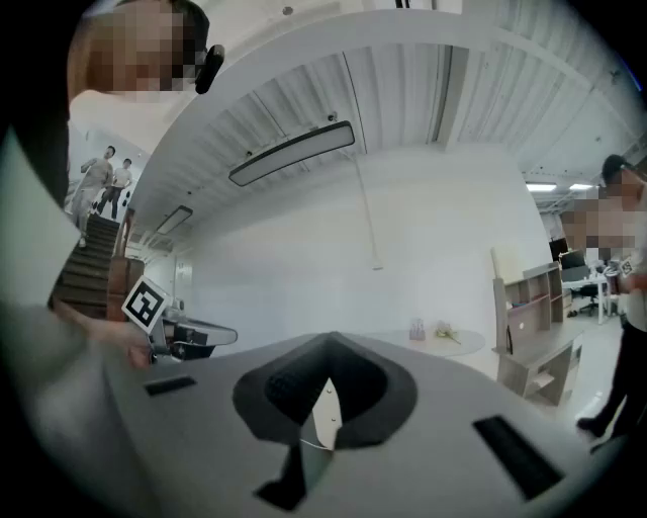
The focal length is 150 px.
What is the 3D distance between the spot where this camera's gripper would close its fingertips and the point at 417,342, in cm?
105.2

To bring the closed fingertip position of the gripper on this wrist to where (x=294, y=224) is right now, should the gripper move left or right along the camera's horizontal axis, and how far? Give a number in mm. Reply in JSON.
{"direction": "left", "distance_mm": 360}

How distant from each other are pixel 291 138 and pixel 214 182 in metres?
1.278

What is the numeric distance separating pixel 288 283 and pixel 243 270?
0.749m

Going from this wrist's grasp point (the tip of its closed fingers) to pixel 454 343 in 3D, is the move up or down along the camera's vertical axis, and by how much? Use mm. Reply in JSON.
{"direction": "down", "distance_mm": 446}

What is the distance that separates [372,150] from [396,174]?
1.538ft

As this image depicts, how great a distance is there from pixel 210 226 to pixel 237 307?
164.1 cm

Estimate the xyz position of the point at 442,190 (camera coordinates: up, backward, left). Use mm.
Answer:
(650, -1229, -1138)

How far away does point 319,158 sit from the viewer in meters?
1.655

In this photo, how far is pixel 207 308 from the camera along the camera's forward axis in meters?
1.995

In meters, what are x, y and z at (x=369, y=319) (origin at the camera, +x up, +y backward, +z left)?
(-0.541, -1.238, -0.368)

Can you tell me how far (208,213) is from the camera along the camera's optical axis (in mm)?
2405

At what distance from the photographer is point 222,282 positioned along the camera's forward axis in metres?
1.953

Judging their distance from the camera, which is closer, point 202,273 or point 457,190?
point 457,190

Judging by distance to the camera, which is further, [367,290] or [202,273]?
[202,273]

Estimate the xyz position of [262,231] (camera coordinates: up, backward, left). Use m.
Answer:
(0.325, -1.856, 0.826)

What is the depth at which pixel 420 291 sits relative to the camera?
1143 mm

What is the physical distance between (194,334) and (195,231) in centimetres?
354.2

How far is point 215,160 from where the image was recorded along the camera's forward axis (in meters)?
1.398

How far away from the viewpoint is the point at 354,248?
141.1 cm

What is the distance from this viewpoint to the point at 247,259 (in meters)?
1.855

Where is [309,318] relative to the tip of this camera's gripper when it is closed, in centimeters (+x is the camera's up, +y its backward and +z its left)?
(-54.7, -131.4, 15.8)

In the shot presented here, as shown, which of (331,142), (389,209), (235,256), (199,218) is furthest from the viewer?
(199,218)

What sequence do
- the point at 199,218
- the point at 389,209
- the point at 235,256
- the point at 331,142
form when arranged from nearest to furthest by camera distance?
the point at 331,142
the point at 389,209
the point at 235,256
the point at 199,218

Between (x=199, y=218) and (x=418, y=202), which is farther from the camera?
(x=199, y=218)

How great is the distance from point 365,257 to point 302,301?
74.8 cm

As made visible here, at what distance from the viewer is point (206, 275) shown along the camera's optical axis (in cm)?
213.5
